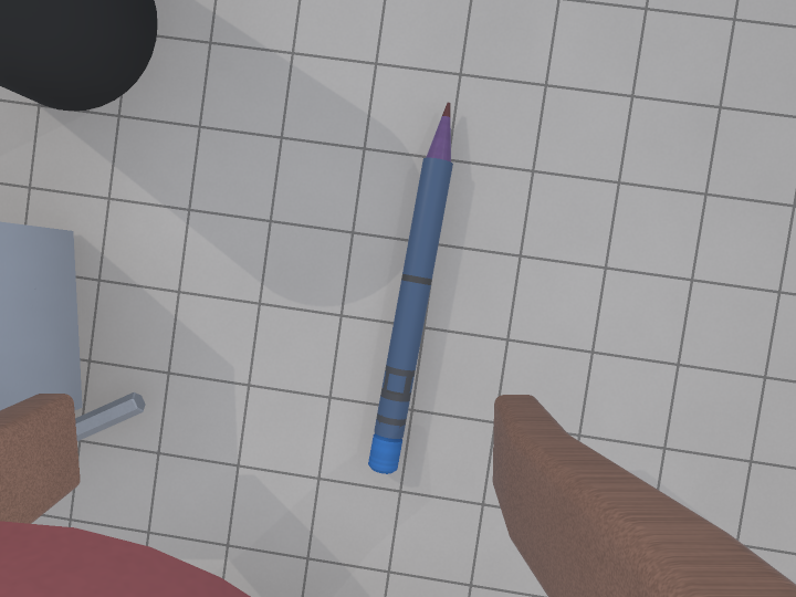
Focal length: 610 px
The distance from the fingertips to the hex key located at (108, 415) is 6.1 centimeters.
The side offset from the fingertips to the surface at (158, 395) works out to 4.2 centimeters left.
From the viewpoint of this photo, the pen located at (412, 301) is 16.0 centimeters away.
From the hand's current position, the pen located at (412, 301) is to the right.
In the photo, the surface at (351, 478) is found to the right of the gripper.
